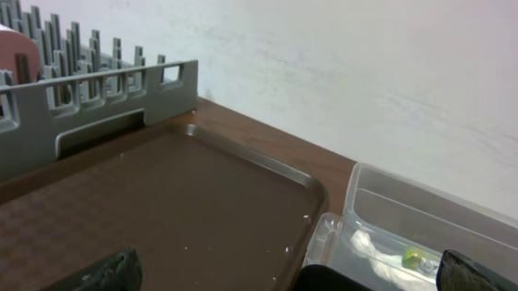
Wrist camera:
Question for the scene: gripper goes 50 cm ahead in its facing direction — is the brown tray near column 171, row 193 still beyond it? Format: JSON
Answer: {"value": false}
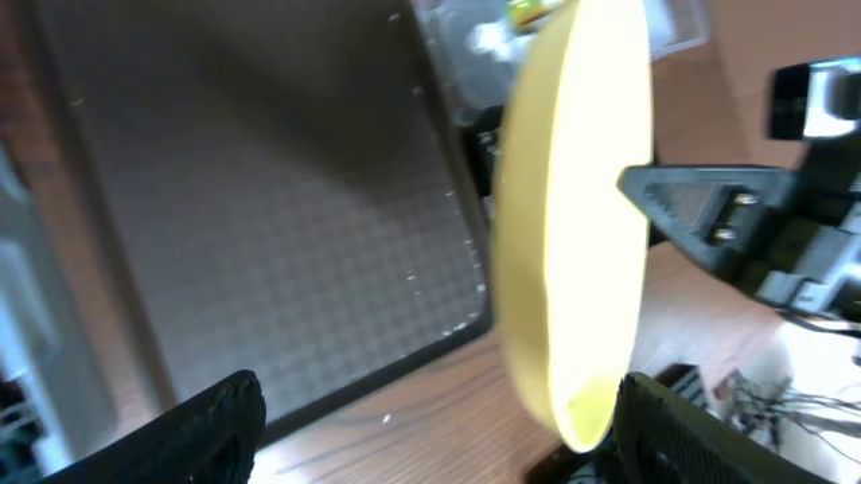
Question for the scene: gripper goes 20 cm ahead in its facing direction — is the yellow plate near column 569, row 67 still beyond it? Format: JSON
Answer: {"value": false}
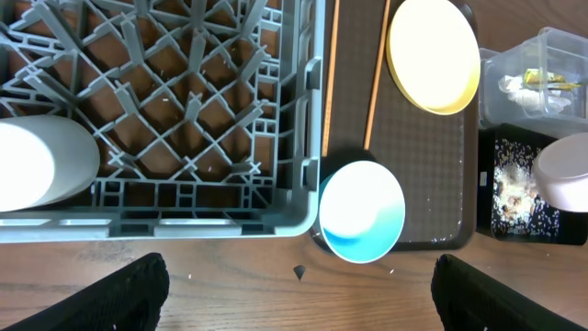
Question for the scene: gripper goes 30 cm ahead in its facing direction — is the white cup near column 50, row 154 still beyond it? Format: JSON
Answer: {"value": false}
